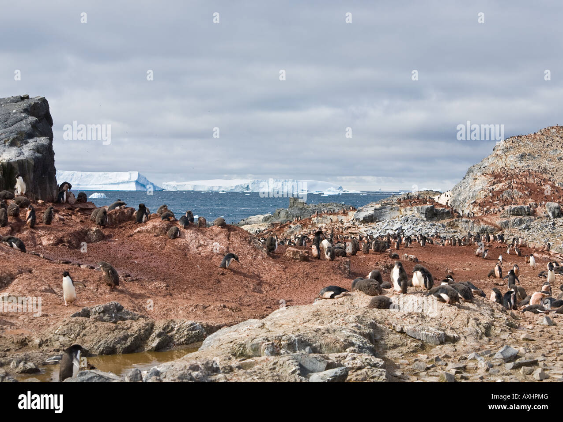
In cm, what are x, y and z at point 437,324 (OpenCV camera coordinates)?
(388, 282, 1128)

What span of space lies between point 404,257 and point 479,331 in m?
18.3

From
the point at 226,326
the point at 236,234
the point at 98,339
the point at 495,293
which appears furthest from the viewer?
the point at 236,234

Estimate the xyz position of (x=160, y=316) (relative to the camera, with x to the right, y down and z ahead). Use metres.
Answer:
(-3.80, 3.33, 14.34)

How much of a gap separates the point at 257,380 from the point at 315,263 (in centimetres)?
1475

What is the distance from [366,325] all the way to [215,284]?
891 cm

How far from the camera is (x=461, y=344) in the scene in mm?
10470

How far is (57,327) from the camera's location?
37.2 ft

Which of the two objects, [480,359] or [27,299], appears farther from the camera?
[27,299]

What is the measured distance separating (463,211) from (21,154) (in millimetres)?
45225

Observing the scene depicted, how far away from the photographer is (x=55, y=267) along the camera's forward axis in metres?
15.8

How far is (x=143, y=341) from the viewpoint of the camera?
11676 millimetres

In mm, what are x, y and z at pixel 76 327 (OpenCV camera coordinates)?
(-5140, 2920, 11447)

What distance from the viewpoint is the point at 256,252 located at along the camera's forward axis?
70.7ft

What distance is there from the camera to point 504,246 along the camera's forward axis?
1481 inches

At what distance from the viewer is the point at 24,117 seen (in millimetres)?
27429

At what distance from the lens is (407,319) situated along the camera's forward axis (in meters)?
11.4

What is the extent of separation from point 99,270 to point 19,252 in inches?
116

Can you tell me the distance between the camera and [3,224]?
1906cm

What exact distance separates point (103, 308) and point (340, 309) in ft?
21.1
